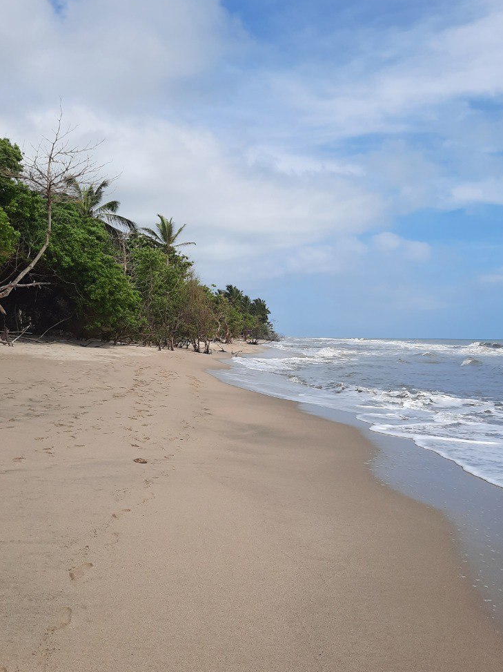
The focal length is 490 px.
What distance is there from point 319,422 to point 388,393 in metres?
6.41

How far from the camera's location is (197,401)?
393 inches

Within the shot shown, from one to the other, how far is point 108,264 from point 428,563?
64.0 feet

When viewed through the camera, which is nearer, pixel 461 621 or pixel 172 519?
pixel 461 621

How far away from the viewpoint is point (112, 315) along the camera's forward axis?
69.9 ft

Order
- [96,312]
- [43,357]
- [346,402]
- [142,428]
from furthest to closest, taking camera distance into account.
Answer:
1. [96,312]
2. [43,357]
3. [346,402]
4. [142,428]

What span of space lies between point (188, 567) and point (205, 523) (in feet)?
2.30

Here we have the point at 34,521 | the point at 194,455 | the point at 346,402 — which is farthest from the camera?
the point at 346,402

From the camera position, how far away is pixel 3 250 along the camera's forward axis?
564 inches

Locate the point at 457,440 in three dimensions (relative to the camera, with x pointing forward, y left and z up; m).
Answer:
(7.79, -3.33, -1.70)

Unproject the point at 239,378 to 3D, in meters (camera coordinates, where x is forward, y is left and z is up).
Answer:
(17.56, 0.44, -1.54)

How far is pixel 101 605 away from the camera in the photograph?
2.44 meters

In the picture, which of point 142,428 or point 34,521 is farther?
point 142,428

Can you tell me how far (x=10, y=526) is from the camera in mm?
3163

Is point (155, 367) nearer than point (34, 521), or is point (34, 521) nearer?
point (34, 521)

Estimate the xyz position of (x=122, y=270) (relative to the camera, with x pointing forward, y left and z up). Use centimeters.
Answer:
(2246, 588, 295)

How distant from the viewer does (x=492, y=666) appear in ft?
7.50

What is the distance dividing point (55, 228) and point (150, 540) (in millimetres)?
17951

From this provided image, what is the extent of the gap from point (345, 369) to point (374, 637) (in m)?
23.0

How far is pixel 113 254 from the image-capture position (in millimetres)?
26581

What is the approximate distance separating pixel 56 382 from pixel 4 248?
257 inches

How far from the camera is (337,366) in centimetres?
2723

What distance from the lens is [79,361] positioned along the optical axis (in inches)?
573
